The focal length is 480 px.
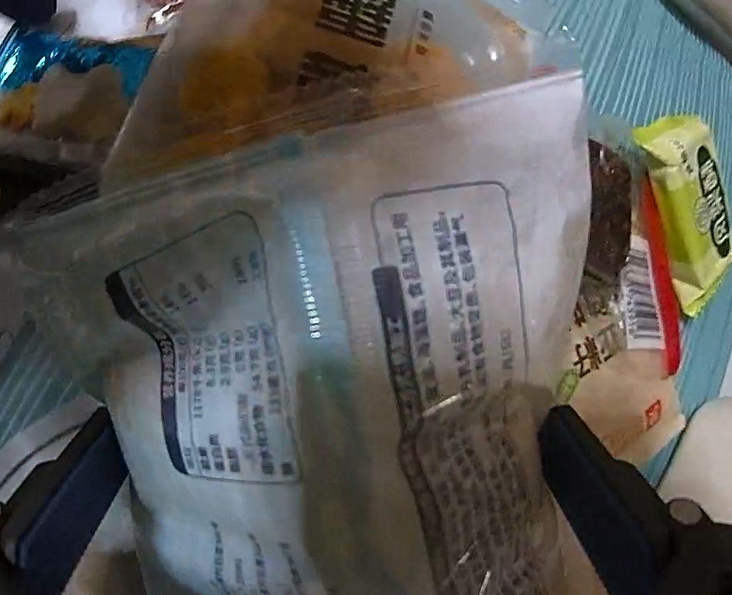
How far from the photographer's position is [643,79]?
7.79 inches

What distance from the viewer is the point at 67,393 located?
12.2 cm

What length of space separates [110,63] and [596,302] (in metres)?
0.165

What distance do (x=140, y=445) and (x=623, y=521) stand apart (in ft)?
0.321

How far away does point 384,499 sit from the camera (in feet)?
0.292

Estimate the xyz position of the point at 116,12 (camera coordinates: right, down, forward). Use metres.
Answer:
(-0.092, -0.105, 0.136)

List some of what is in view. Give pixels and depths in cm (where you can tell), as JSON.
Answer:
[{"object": "orange snack pack", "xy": [319, 48]}, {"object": "large clear zip bag", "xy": [334, 319]}, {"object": "green packet", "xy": [695, 211], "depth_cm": 16.5}, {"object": "red-edged pack", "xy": [637, 312]}]

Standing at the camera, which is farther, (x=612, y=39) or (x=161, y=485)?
(x=612, y=39)

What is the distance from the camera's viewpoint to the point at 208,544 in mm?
91

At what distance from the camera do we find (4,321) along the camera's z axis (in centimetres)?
11.9

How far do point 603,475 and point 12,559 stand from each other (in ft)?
0.360

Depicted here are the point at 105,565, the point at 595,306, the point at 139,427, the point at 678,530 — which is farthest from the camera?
the point at 595,306

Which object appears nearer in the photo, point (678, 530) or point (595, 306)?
point (678, 530)

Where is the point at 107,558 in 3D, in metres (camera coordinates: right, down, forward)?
(-0.079, 0.083, 0.117)

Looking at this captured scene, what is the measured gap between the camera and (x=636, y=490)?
75 millimetres

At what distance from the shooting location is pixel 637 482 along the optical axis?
0.254 ft

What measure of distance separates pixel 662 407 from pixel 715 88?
0.210 metres

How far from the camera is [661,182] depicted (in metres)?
0.161
